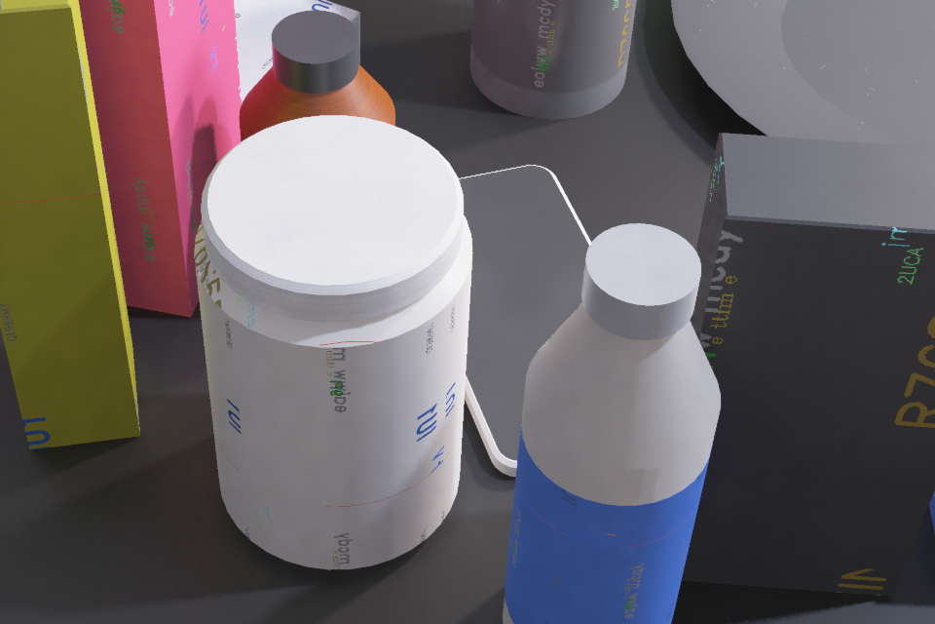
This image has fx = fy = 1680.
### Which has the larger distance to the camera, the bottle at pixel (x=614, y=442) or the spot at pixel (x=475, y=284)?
the spot at pixel (x=475, y=284)

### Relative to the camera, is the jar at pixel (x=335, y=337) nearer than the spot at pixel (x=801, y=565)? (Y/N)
Y

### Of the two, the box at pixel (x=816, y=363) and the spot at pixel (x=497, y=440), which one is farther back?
the spot at pixel (x=497, y=440)

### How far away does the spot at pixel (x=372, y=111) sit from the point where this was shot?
roughly 59.4 cm

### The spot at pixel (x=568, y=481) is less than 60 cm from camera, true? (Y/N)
Y

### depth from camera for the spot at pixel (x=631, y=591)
roughly 49.8 cm

